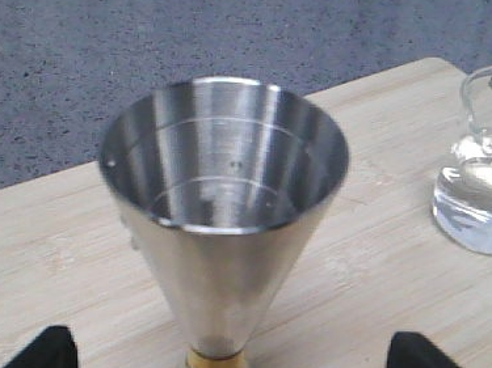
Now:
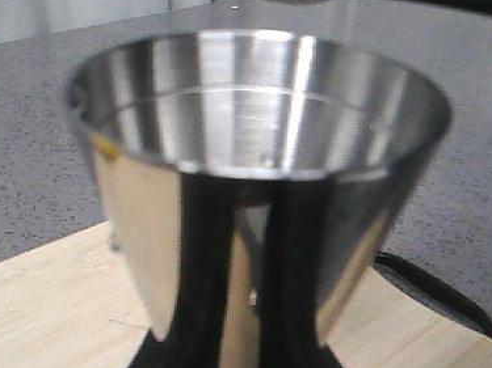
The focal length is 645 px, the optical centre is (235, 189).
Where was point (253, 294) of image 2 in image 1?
moved
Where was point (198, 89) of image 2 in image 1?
moved
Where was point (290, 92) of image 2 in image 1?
moved
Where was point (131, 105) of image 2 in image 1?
moved
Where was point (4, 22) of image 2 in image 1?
out of view
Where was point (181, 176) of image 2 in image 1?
moved
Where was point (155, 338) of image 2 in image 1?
on the gripper
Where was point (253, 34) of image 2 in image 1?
moved
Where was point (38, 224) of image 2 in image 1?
hidden
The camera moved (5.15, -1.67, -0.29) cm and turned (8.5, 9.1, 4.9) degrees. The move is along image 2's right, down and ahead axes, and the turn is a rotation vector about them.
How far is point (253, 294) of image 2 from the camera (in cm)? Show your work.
In image 1: it moved, so can't triangulate
Depth: about 6.7 cm
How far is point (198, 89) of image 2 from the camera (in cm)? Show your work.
In image 1: it moved, so can't triangulate
Depth: about 9.8 cm
